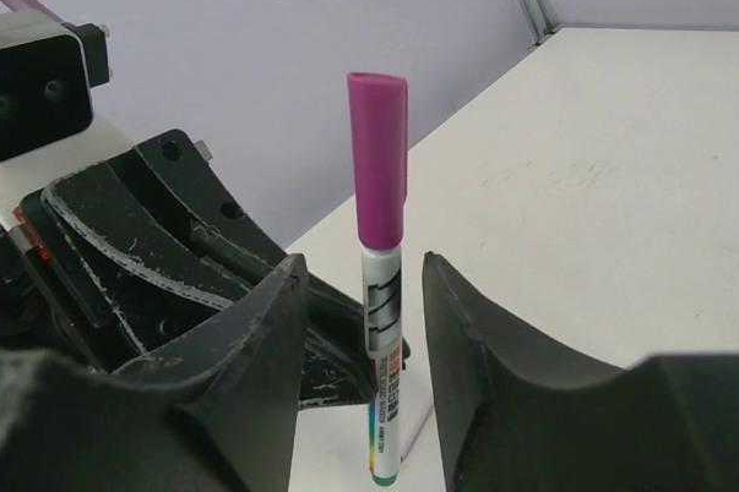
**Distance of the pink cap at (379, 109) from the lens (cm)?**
10.5 cm.

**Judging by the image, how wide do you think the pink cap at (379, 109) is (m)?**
0.011 m.

